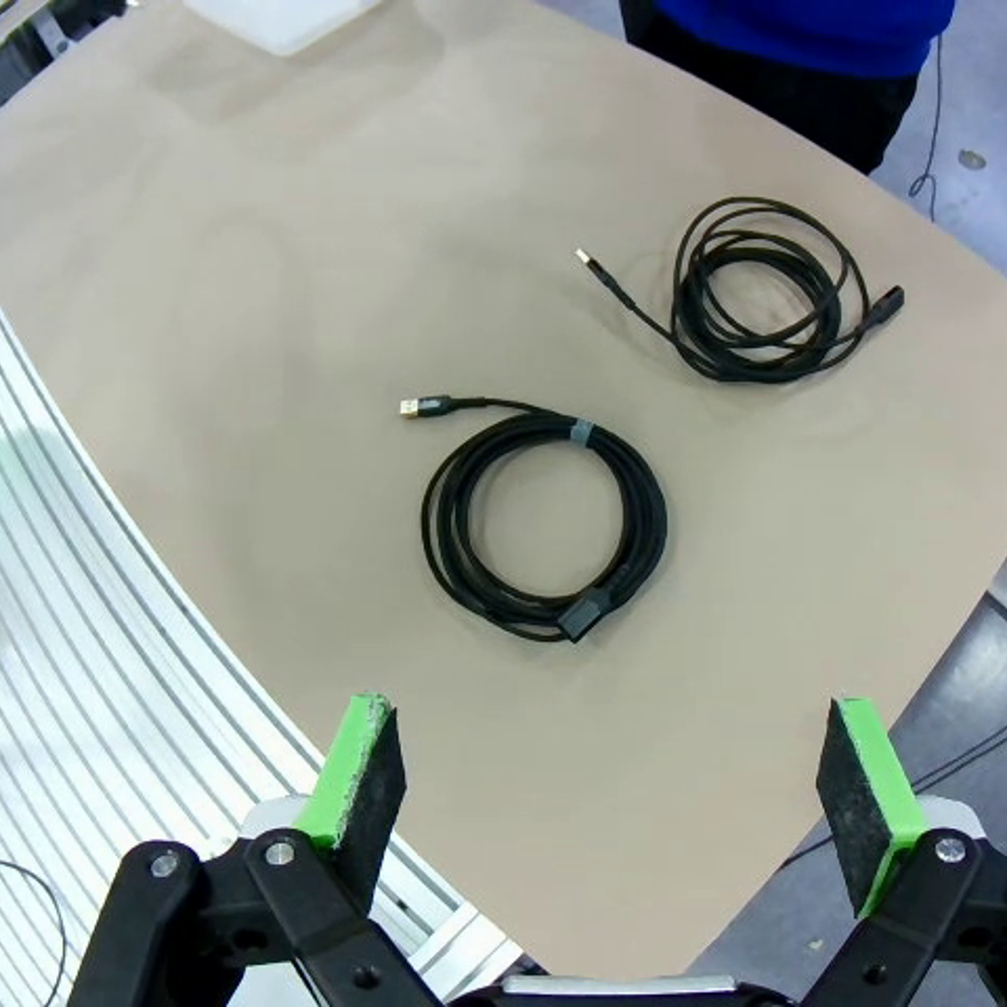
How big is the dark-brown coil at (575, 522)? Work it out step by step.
Actual size ~ 15.5 cm
Endpoints: (422, 517), (666, 526)
Apparent size = sqrt((666 - 422)**2 + (526 - 517)**2) = 244 px
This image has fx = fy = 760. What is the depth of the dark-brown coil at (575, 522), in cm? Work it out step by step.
Depth = focal length * actual size / apparent size = 760 * 15.5 / 244 = 48.3 cm
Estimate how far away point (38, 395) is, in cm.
69.2
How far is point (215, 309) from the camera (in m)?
0.538
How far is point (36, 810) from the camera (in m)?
0.556
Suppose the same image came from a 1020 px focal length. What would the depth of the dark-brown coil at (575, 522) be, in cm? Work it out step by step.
Depth = focal length * actual size / apparent size = 1020 * 15.5 / 244 = 64.8 cm
